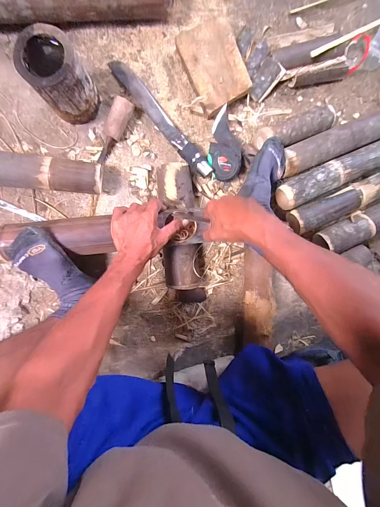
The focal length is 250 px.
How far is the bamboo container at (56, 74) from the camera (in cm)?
46.8
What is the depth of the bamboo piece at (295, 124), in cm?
58.8
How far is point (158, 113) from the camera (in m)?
0.53
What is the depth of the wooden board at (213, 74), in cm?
53.1
